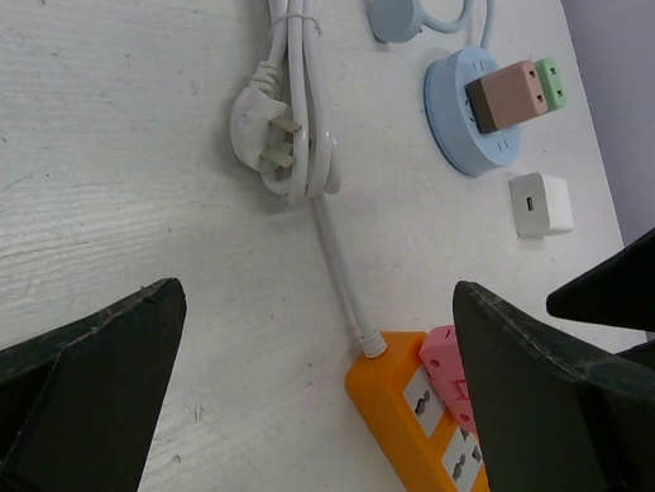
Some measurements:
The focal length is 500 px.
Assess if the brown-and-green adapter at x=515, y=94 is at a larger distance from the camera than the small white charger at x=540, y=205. no
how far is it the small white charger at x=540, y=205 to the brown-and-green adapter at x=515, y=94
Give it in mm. approximately 130 mm
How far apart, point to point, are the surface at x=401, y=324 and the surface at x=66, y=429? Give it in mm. approximately 250 mm
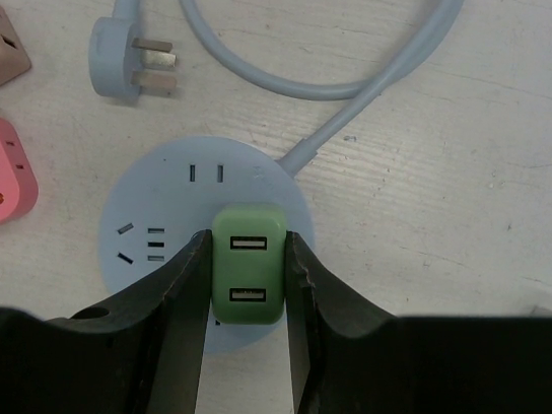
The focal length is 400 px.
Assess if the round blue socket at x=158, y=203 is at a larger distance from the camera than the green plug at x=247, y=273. yes
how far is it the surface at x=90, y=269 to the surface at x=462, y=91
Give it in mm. approximately 217 mm
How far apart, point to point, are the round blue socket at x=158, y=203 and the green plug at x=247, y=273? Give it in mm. approximately 65 mm
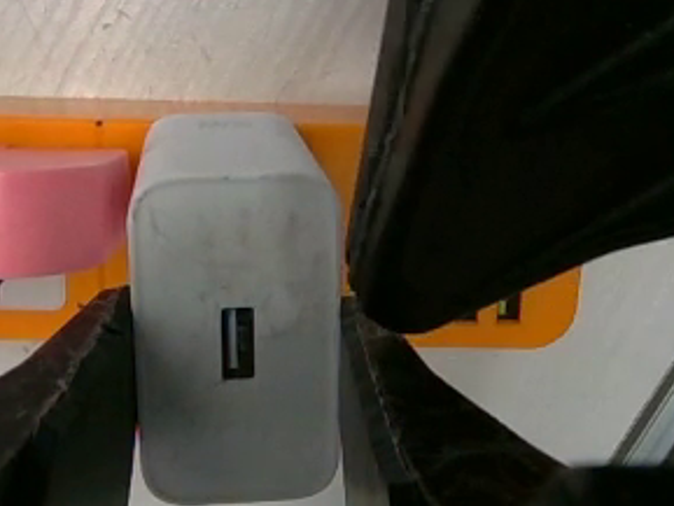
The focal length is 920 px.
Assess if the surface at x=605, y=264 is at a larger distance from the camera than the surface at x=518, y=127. yes
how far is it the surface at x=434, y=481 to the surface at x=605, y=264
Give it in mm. approximately 172 mm
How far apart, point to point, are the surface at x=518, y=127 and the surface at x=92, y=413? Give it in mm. approximately 57 mm
